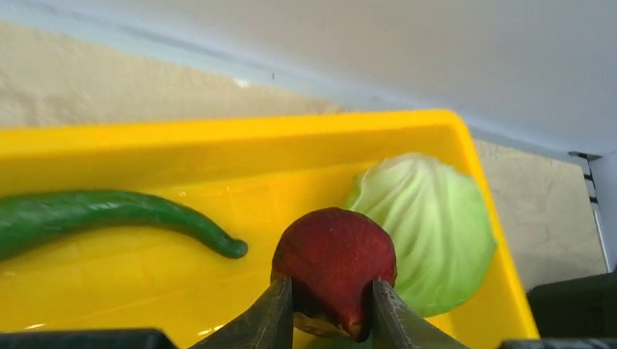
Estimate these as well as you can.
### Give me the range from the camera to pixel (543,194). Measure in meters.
0.418 meters

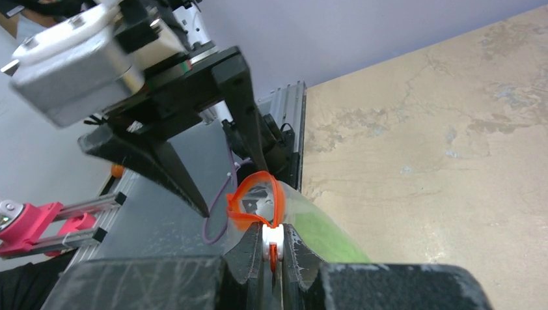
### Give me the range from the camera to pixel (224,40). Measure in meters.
0.709 meters

